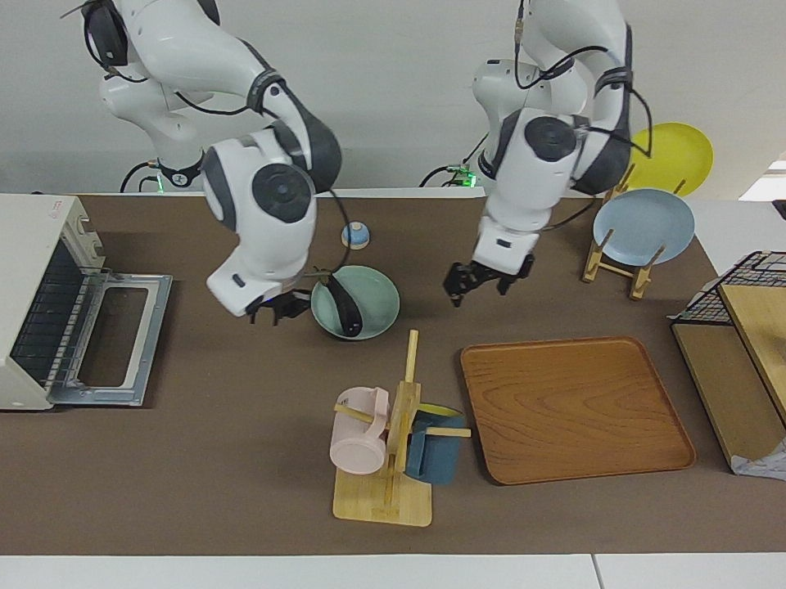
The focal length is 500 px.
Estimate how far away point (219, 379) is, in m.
0.954
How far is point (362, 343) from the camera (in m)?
1.007
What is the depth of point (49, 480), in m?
0.842
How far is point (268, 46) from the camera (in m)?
1.560
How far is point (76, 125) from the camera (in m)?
1.758
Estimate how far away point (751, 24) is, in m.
1.563
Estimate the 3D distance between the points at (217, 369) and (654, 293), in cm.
93.2
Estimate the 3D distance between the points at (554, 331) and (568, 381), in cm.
11.2
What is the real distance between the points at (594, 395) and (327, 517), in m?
0.541
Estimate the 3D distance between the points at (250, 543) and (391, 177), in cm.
154.4
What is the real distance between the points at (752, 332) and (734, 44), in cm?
128.9
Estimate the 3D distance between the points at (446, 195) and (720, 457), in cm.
76.6
